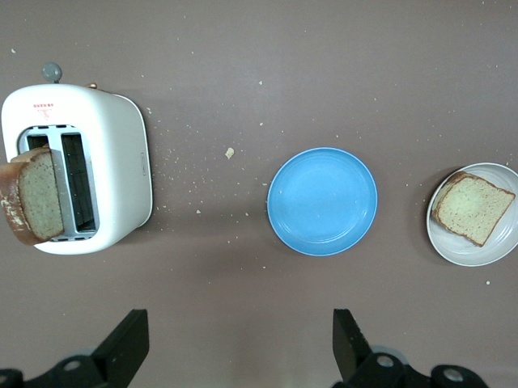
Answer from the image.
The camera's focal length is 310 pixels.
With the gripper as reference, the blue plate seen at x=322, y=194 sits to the right.
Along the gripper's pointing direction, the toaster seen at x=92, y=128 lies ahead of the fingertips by 240 mm.
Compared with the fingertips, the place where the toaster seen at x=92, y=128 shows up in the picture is higher.
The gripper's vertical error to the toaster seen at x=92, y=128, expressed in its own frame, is 128 mm up.
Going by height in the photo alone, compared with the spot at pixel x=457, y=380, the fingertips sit higher.
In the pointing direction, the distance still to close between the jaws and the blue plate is 419 mm.
